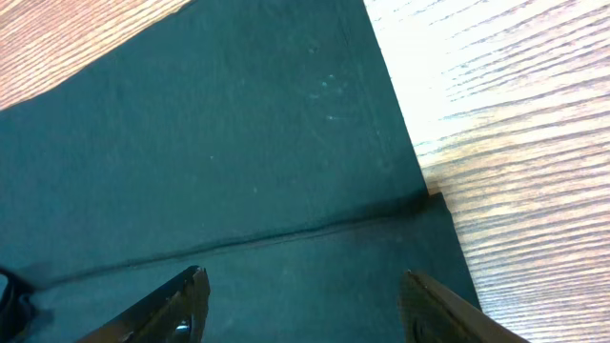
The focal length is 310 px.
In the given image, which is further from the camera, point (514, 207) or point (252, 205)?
point (252, 205)

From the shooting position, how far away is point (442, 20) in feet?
0.608

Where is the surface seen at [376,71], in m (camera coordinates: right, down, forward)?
(0.048, -0.063, 0.199)

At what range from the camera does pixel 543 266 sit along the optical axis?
183 millimetres

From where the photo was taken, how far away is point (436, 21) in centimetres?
18.7

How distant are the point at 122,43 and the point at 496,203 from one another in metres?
0.303

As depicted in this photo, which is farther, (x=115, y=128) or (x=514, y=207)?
(x=115, y=128)

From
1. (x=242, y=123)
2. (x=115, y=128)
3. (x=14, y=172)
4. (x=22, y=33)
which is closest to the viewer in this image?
(x=242, y=123)

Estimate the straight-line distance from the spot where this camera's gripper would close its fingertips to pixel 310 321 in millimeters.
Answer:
157

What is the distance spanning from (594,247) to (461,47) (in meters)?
0.138

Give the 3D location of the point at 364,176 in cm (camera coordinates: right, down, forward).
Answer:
(4.2, 0.4, 20.8)

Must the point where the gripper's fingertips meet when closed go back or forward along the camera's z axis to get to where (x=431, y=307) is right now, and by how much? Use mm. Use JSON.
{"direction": "back", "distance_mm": 21}

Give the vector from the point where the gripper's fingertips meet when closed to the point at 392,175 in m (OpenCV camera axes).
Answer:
(0.059, -0.031, 0.108)

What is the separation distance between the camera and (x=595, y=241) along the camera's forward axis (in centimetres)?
17.4

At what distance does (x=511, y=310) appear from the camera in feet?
0.625

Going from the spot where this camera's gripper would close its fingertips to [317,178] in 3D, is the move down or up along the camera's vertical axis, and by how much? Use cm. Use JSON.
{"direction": "up", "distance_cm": 2.9}

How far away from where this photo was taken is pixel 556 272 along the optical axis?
0.596 feet

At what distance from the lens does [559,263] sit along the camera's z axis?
0.592 feet

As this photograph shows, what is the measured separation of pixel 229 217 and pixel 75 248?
0.174 meters

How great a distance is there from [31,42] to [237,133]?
9.04 inches

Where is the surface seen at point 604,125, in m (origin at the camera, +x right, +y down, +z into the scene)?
(0.165, -0.025, 0.168)

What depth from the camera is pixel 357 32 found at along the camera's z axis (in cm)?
20.0

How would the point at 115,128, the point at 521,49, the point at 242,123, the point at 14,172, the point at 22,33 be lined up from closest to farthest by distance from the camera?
the point at 521,49 < the point at 242,123 < the point at 115,128 < the point at 22,33 < the point at 14,172

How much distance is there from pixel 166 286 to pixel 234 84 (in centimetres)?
17.9

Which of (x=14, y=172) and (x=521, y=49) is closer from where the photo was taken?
(x=521, y=49)

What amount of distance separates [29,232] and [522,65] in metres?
0.445

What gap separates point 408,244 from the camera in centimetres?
20.4
